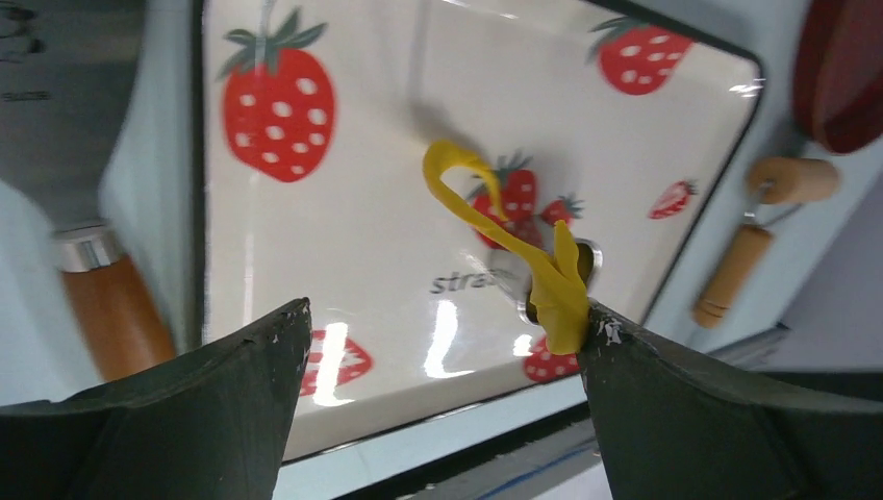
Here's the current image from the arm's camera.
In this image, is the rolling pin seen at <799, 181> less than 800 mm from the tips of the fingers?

Yes.

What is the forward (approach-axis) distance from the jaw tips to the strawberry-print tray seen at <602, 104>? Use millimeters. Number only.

145

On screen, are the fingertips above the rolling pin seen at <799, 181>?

No.

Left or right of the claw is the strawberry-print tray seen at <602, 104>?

right

